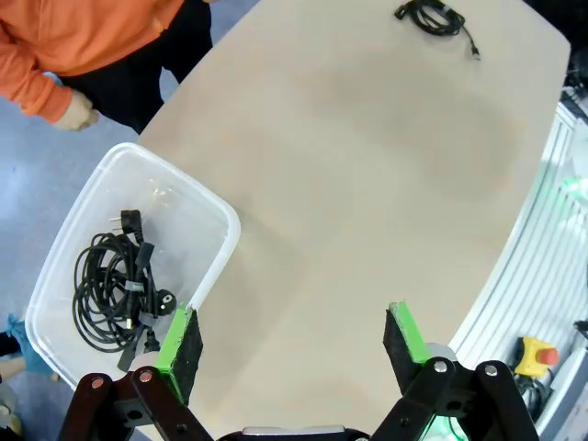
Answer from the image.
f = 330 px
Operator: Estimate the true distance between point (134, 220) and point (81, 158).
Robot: ~1362mm.
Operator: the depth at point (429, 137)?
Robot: ~494mm.
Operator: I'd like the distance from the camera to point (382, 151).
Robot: ~492mm.
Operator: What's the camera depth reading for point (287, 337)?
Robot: ~465mm.
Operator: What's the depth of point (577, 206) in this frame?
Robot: ~623mm.
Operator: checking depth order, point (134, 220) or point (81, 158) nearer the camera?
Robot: Point (134, 220).
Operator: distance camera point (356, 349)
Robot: ~461mm.
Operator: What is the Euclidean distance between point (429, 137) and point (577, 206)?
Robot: ~528mm.
